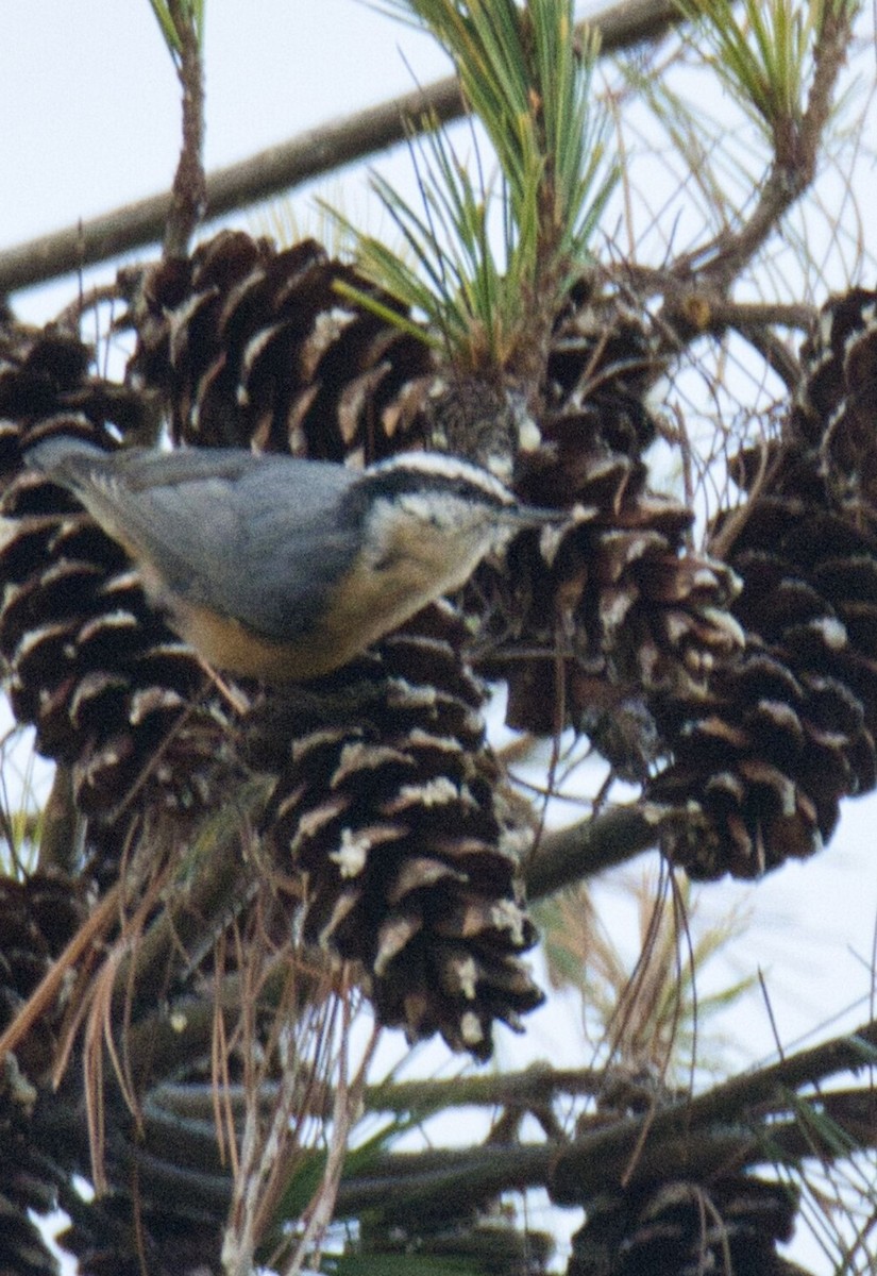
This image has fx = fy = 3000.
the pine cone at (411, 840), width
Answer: 46 millimetres
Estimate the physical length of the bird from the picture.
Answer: 114 millimetres
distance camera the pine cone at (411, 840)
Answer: 579 millimetres
